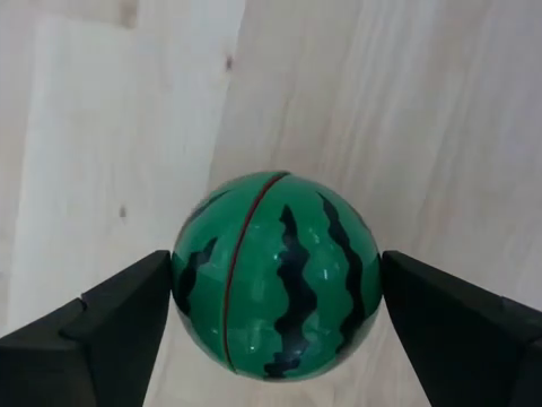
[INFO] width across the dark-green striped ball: 56 millimeters
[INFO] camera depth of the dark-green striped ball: 88 millimeters
